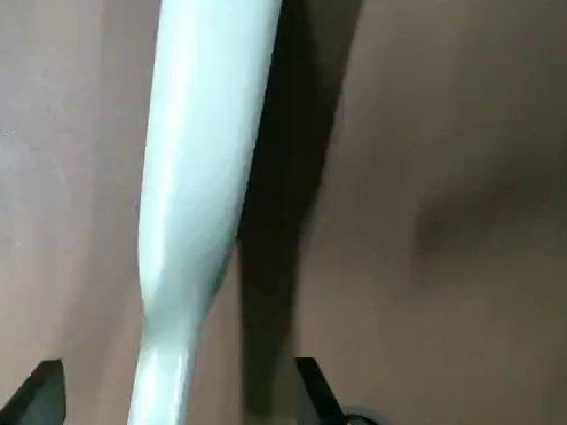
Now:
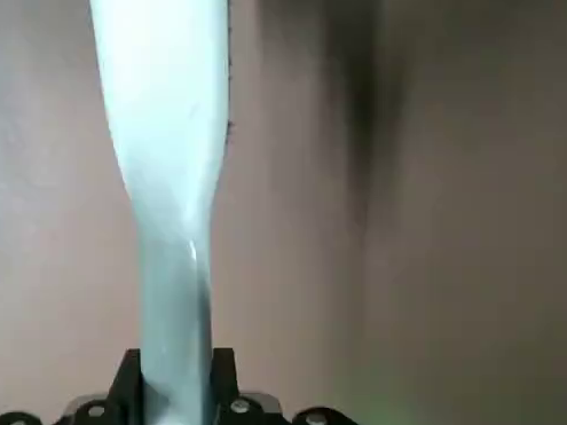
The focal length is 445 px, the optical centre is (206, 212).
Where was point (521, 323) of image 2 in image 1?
[437, 420]
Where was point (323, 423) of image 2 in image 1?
on the gripper
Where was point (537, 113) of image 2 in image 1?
[492, 108]
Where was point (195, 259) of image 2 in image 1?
moved
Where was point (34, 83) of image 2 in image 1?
out of view
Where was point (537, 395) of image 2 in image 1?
out of view
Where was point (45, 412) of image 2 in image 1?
out of view
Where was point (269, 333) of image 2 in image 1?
[94, 340]
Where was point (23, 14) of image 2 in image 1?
out of view
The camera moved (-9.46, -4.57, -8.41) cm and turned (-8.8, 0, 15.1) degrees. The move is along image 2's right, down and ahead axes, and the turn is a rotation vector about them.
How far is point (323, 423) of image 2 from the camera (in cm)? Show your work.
Match in image 1: it moves with the camera, so can't triangulate
Estimated depth ≈ 9.9 cm
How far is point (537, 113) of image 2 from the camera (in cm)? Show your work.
Match in image 1: (492, 108)
Lens distortion: small
Corrected for the turn = (492, 108) rotated by (8.8, 0, -15.1) degrees = (462, -44)
Disparity in y = -44 - 113 = -157 px
Pixels from centre = -44 - 212 = -256 px
Depth = (focal length · move down - pixels from centre · move ahead) / disparity = (445 · (-4.57) - (-256) · (-8.41)) / (-157) = (-2033.65 - 2152.96) / (-157) = -4186.61 / (-157) = 26.7 cm
